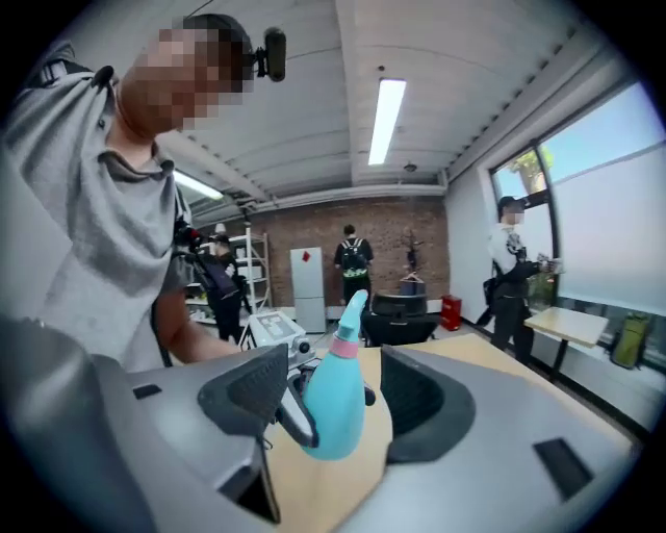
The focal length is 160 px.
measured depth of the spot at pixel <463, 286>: 2.36 metres.
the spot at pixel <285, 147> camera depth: 1.72 metres.
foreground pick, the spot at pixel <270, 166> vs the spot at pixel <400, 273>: The spot at pixel <270, 166>.
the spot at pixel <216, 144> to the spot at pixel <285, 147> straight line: 0.90 metres.
